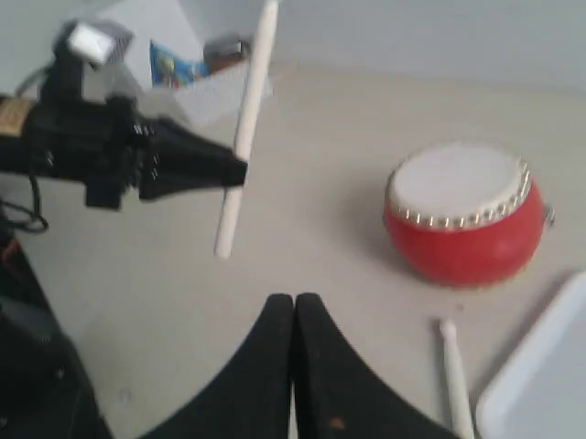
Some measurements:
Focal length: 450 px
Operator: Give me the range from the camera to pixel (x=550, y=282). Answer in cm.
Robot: About 40.1 centimetres.
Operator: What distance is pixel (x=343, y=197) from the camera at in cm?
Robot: About 59.6 centimetres.
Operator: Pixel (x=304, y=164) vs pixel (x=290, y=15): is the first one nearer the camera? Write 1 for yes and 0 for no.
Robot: 1
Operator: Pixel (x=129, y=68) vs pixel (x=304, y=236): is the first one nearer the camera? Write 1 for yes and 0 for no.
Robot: 0
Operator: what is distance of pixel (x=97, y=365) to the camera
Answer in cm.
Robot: About 53.9 centimetres.
